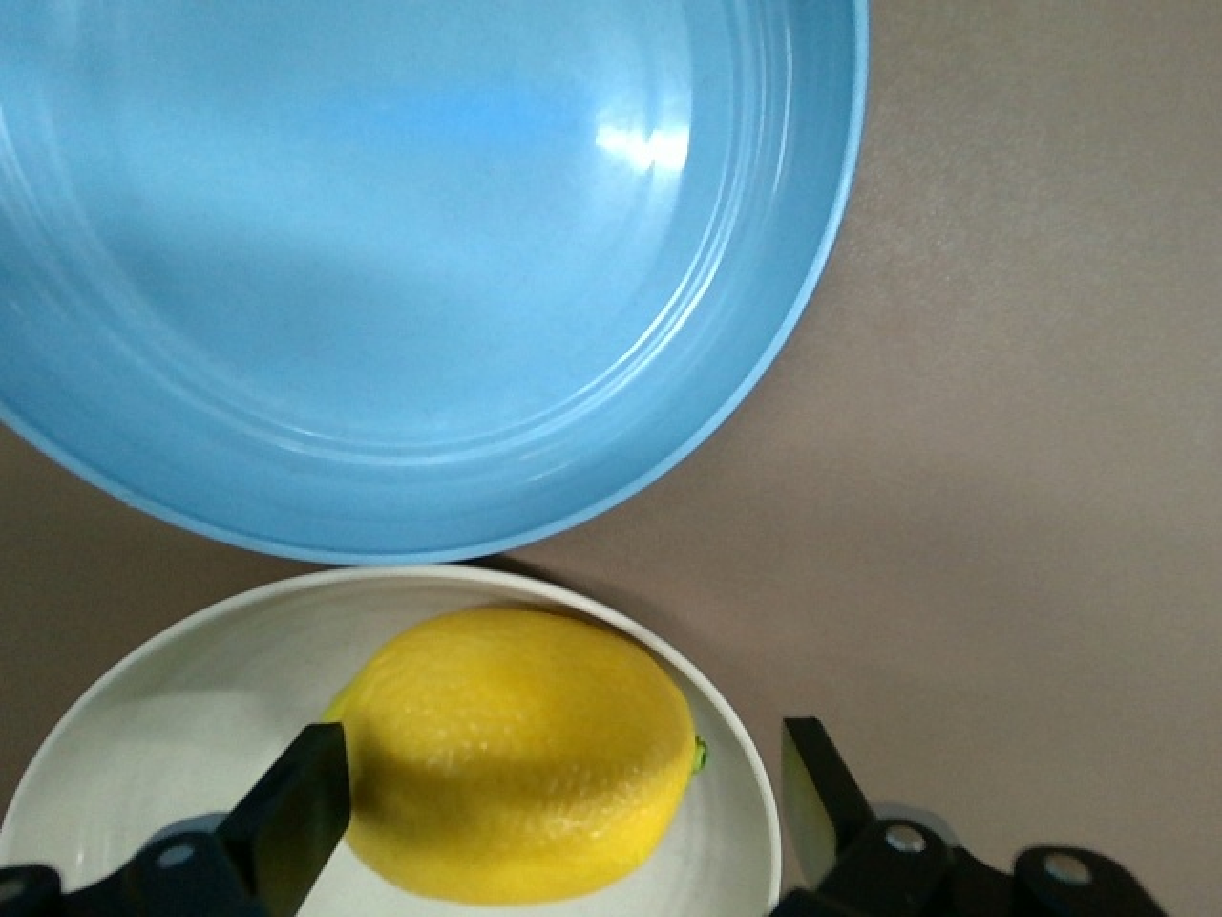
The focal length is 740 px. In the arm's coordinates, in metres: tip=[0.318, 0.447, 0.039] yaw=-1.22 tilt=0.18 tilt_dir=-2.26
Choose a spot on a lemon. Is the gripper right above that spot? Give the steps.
Lemon: pixel (524, 744)
Where the gripper would land: (567, 730)
Error right in the picture: about -0.008 m
Error up in the picture: about 0.006 m
Picture right, in the arm's axes = (cos(yaw), sin(yaw)) = (cos(-1.22), sin(-1.22)) = (0.344, -0.939)
Picture up, in the arm's axes = (-sin(yaw), cos(yaw)) = (0.939, 0.344)
Move = error right * picture right + error up * picture up = -0.008 * (0.344, -0.939) + 0.006 * (0.939, 0.344) = (0.003, 0.010) m
Target = tip + move = (0.318, 0.447) + (0.003, 0.010) = (0.321, 0.457) m
Length of the move = sqrt(0.003^2 + 0.010^2) = 0.010 m
Lined up (within 0.02 m)? 0.010 < 0.02, so yes
